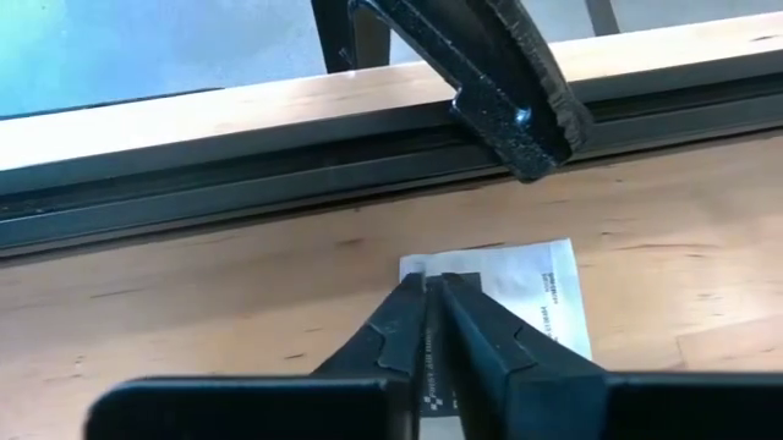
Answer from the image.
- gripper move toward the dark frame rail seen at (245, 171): Left: 1.9 inches / up: 1.3 inches / forward: 0.1 inches.
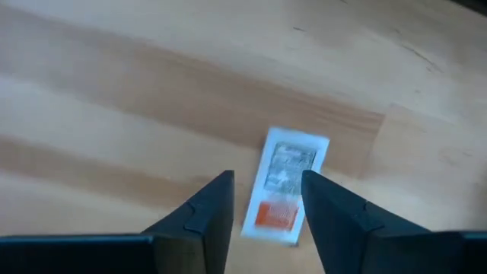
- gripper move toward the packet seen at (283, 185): Right: 0.3 inches / down: 0.7 inches / forward: 0.9 inches.
